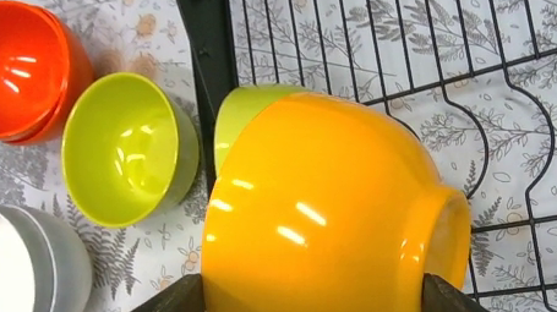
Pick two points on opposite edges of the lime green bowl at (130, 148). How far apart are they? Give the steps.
True size ~ 11.1 cm
Opposite edges: (76, 105), (176, 205)
Apparent size = sqrt((176 - 76)**2 + (205 - 105)**2) = 141 px
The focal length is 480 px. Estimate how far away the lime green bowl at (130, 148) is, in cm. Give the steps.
Depth = focal length * true size / apparent size = 480 * 11.1 / 141 = 37.8 cm
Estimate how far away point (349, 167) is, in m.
0.13
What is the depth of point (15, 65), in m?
0.40
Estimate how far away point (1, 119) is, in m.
0.39
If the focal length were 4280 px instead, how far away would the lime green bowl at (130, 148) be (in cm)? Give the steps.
Depth = focal length * true size / apparent size = 4280 * 11.1 / 141 = 336.9 cm
